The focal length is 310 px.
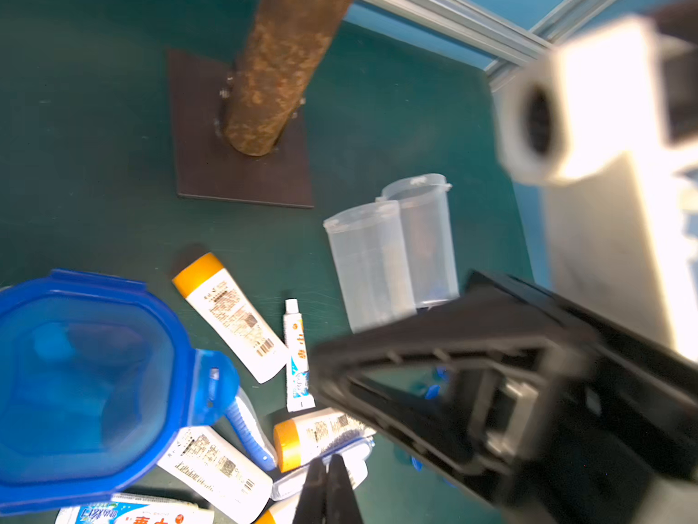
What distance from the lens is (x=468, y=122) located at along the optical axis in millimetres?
574

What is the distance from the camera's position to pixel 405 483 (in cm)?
35.6

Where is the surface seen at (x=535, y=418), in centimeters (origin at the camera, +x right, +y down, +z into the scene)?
(5.6, 4.5, 9.5)

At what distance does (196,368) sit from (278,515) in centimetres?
19.8

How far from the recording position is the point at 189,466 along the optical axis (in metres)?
0.222

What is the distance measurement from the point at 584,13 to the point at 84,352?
2.427 ft

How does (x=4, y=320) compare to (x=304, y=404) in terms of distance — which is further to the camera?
(x=304, y=404)

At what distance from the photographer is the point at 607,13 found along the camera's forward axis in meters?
0.530

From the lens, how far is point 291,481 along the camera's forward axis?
26.6cm

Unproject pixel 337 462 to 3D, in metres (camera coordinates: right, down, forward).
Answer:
(-0.003, 0.054, 0.085)

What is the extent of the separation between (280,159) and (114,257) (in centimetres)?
18.5

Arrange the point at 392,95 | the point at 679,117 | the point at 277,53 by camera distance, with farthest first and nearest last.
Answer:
1. the point at 392,95
2. the point at 277,53
3. the point at 679,117

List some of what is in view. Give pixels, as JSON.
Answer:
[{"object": "blue clip lid", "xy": [54, 388]}]

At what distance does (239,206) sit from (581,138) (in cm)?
28.3

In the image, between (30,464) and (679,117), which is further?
(30,464)

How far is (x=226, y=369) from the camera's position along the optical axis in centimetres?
14.4

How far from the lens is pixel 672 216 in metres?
0.076

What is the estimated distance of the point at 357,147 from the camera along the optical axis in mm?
415
